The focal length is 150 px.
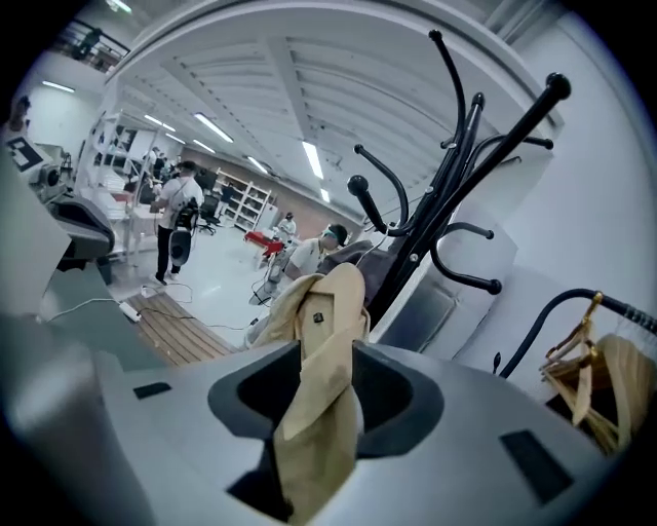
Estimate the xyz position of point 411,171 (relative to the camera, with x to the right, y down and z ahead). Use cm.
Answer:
(111.8, -124.6, 177.3)

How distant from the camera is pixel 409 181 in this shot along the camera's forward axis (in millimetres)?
2052

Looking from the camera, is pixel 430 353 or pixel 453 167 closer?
pixel 453 167

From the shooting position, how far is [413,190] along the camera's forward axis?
2.11m

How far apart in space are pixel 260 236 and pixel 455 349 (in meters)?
3.91

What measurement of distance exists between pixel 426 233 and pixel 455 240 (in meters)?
0.37

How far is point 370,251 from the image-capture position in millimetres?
231

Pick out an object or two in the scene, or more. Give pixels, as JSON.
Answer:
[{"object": "shirt", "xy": [322, 308]}]

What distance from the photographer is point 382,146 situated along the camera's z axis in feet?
5.32

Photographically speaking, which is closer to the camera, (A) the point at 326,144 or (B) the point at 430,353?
(B) the point at 430,353

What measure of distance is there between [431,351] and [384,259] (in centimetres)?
54.3

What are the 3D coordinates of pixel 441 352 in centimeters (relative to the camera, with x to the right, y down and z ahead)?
(44.4, 35.3, 47.7)

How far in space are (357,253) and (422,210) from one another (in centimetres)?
11.6

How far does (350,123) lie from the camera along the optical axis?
4.837ft

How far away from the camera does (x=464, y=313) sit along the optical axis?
444mm

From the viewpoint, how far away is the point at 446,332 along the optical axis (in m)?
0.46

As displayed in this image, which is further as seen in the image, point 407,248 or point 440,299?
point 440,299

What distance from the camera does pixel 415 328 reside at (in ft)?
1.56
